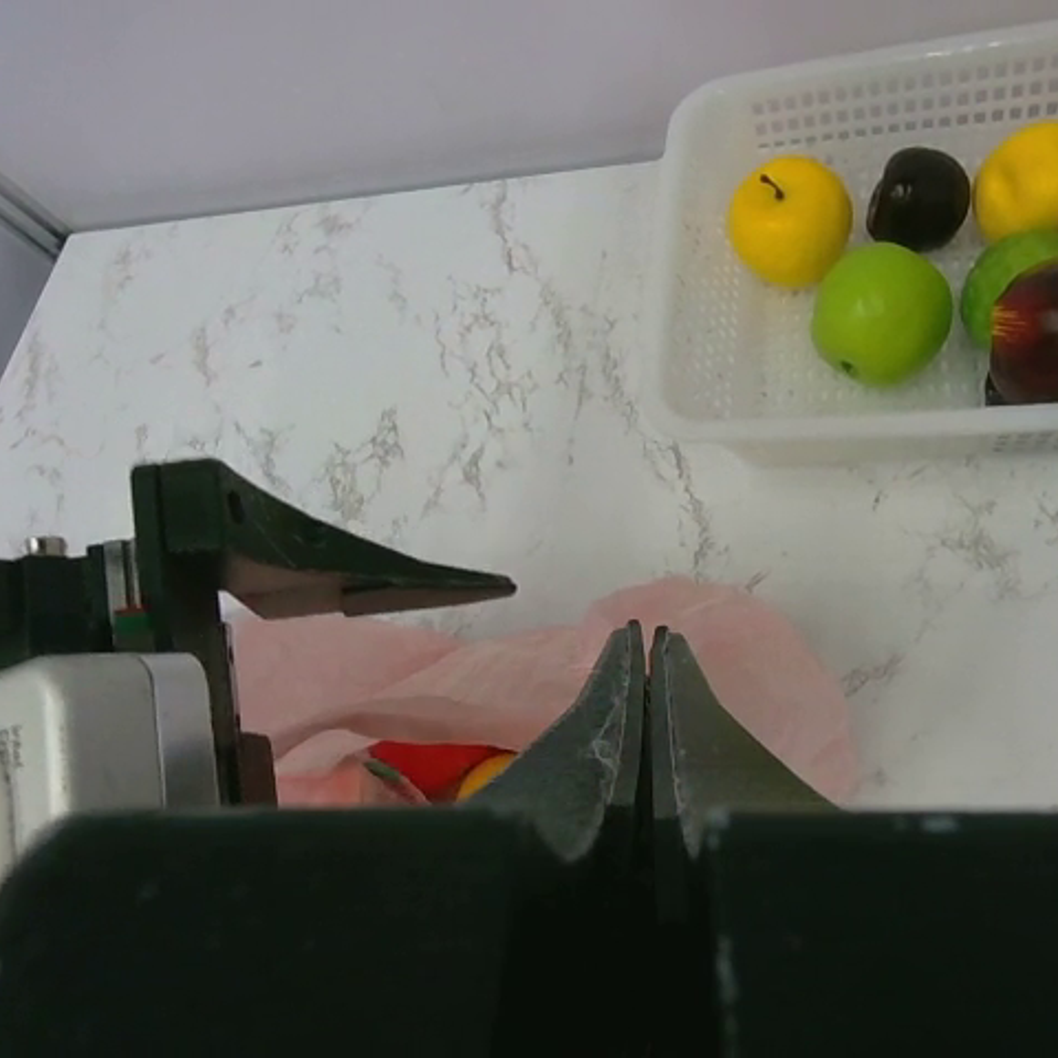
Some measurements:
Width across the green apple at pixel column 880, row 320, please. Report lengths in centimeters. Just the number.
7.8
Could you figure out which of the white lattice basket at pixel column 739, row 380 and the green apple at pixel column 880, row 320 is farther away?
white lattice basket
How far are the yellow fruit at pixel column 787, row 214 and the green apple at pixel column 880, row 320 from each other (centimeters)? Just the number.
10.4
